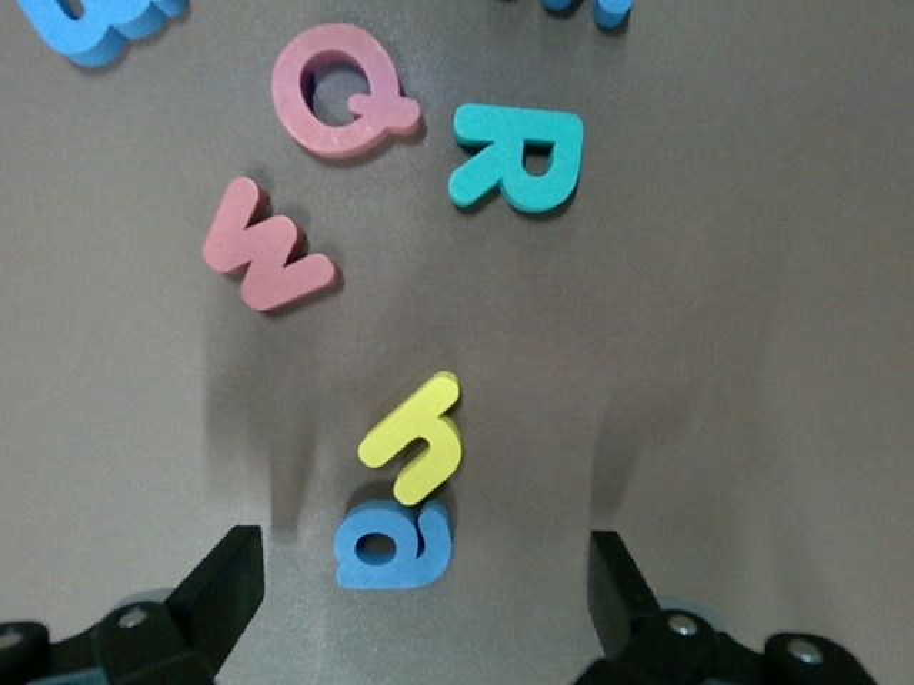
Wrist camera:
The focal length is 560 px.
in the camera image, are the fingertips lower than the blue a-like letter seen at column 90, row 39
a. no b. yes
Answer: b.
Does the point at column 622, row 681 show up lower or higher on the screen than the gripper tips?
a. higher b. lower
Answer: b.
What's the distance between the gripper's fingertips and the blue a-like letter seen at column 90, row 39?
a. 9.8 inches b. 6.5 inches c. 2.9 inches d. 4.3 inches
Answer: b.
